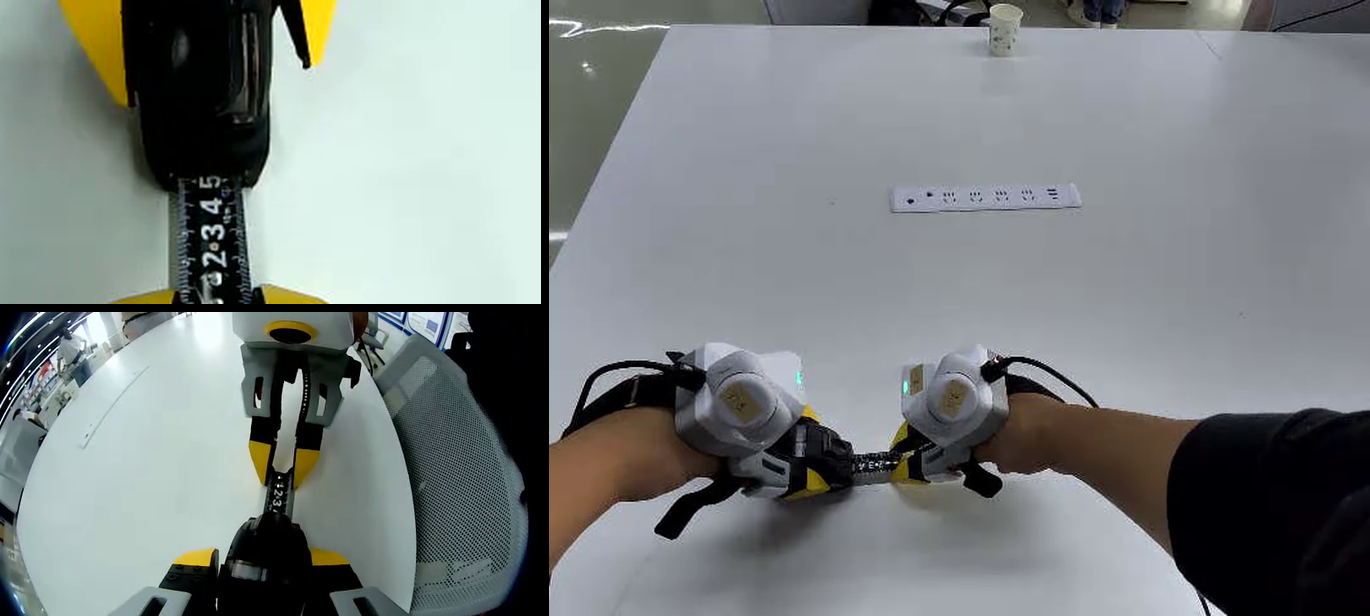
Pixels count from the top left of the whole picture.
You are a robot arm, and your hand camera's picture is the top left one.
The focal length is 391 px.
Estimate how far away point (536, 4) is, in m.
0.245
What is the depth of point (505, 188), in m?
0.145
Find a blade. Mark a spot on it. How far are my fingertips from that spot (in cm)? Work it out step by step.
Where the fingertips would meet: at (231, 273), depth ≈ 12.5 cm
Blade: at (209, 246), depth ≈ 12.3 cm
Ahead = object depth - fingertip depth = 12.3 - 12.5 = -0.2 cm
Right of the fingertips ≈ -0.7 cm
Down from the fingertips ≈ -1.2 cm
Straight-line distance = √(ahead² + right² + down²) = √((-0.2)² + (-0.7)² + (-1.2)²) = 1.4 cm
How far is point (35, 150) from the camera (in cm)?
17.1
